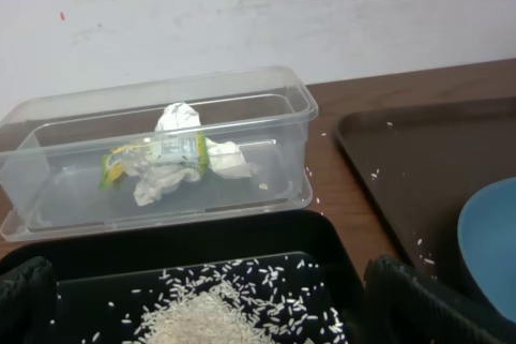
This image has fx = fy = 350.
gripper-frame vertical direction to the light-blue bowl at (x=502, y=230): down
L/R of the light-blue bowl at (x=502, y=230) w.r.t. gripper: right
